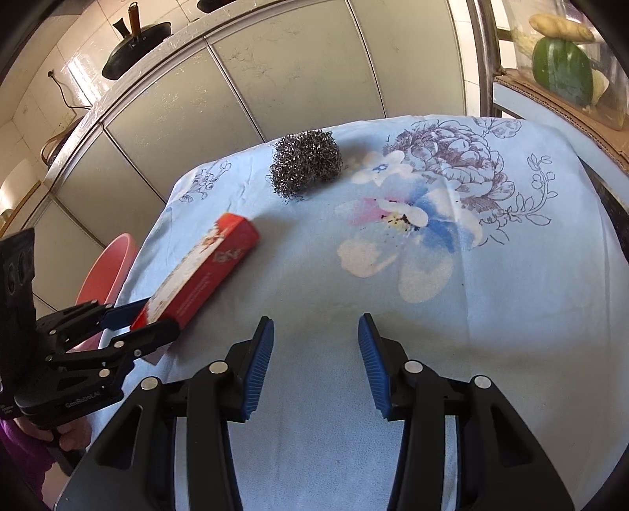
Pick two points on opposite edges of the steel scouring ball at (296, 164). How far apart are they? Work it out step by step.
Physical size ≈ 6.2 cm
Edges: (269, 170), (341, 156)
Size in pixels = √((341 - 269)² + (170 - 156)²) = 73 px
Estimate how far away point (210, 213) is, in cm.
25.6
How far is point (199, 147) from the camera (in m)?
0.61
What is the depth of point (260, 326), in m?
0.11
